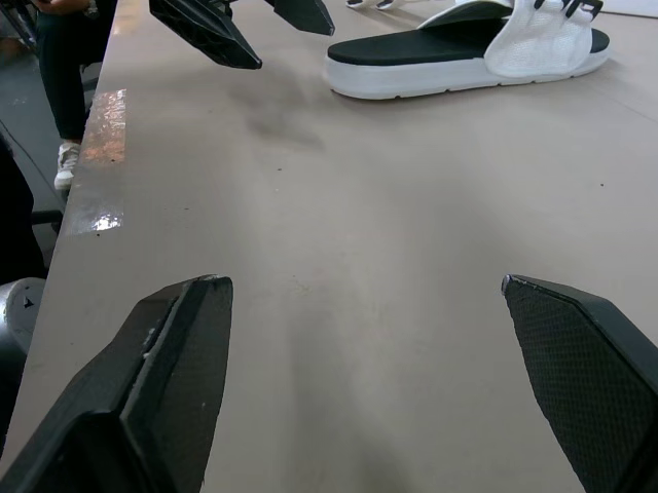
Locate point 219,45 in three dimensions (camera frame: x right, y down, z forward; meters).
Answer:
(-0.065, -0.119, 0.232)

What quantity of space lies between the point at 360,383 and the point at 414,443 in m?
0.026

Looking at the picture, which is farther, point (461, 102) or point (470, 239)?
point (461, 102)

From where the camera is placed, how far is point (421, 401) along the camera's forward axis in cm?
13.5

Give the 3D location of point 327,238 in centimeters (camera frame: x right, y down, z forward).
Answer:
(-0.2, -0.5, 19.6)

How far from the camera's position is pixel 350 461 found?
4.75 inches

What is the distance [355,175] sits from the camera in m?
0.237

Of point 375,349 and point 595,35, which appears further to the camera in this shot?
point 595,35

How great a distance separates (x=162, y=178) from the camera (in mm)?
235

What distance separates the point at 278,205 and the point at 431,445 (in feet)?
0.452

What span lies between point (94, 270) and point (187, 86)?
0.207m

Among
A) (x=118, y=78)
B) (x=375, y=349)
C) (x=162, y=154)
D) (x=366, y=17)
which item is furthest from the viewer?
(x=366, y=17)

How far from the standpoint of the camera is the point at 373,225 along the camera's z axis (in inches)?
8.02

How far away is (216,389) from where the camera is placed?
0.267 ft

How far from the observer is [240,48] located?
23.0cm

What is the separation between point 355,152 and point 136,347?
0.214m

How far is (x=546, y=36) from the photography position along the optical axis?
30.4 centimetres

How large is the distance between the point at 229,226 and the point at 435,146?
0.143 metres

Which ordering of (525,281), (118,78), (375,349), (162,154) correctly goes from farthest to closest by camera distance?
(118,78)
(162,154)
(375,349)
(525,281)

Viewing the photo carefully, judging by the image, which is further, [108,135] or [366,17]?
[366,17]

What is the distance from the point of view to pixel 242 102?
12.11 inches

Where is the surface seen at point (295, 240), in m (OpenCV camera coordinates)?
(-0.017, -0.004, 0.195)

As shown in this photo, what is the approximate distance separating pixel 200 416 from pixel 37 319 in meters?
0.130
